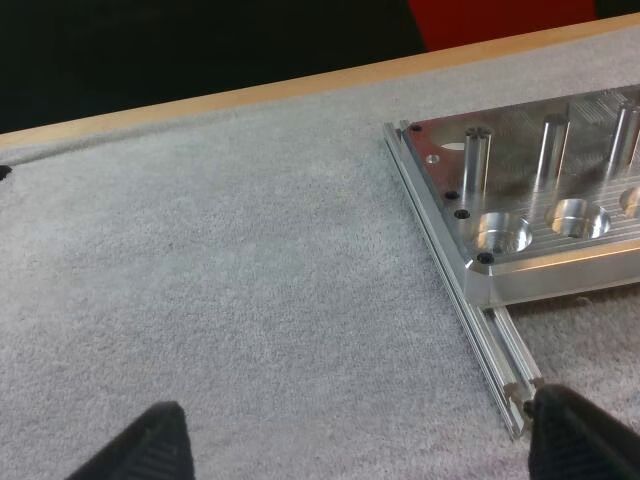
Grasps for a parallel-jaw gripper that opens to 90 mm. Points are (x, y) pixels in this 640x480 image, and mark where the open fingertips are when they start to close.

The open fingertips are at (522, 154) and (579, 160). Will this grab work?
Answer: Yes

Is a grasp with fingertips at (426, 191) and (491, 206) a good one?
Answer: No

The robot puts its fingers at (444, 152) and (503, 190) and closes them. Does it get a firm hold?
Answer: Yes

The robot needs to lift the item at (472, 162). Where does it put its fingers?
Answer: [[446, 171], [504, 172]]

